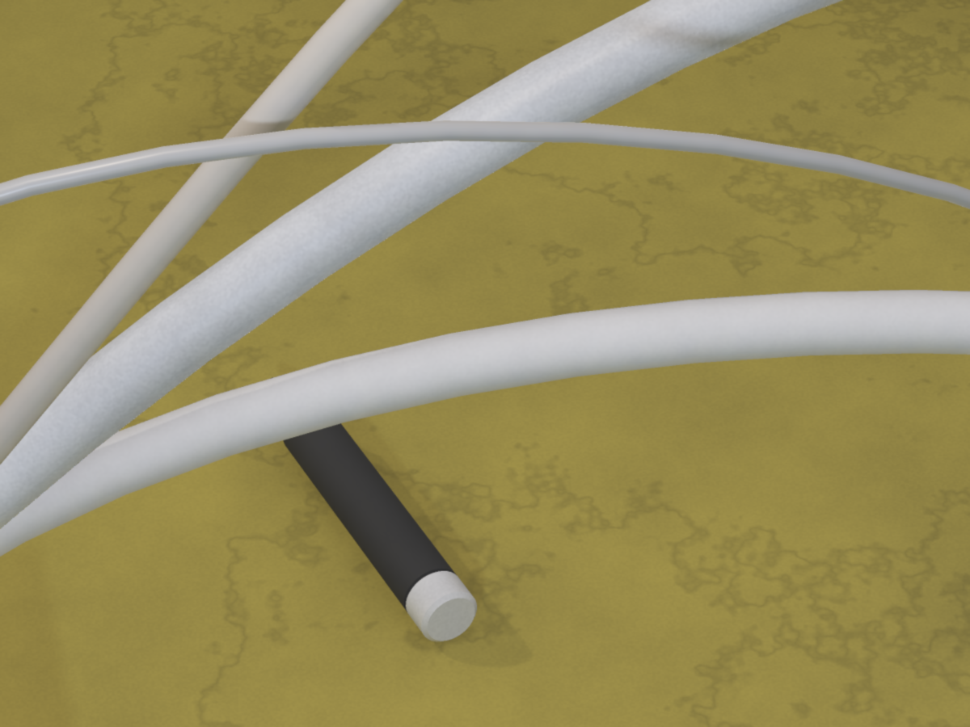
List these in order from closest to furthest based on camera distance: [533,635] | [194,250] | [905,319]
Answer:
[905,319], [533,635], [194,250]

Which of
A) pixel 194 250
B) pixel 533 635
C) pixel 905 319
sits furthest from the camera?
pixel 194 250

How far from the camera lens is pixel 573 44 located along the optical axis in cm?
54.1

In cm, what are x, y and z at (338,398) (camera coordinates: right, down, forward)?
(-2.7, 0.6, 54.9)

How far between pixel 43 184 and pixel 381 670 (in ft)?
0.832

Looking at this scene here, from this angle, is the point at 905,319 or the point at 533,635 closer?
the point at 905,319

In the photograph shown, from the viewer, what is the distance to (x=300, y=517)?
719 millimetres

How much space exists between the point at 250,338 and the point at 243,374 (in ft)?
0.049

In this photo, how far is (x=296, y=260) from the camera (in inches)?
21.13

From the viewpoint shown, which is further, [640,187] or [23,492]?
[640,187]

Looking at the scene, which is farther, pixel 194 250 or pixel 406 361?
pixel 194 250

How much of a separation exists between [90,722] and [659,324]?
18.9cm

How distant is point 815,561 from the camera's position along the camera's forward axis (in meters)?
0.706

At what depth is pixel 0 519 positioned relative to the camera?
553 mm

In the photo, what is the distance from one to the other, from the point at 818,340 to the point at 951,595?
0.550ft

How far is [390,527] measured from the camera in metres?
0.695

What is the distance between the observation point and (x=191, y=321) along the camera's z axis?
53.9 cm

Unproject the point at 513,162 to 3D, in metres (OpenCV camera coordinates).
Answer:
(0.008, -0.056, 0.836)

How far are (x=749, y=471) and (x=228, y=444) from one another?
0.688ft

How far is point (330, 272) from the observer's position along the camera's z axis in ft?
1.775

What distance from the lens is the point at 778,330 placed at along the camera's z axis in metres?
0.545

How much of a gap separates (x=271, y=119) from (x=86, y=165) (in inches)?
1.18

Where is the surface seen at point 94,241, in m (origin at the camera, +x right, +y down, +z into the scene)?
(-0.104, -0.033, 0.808)
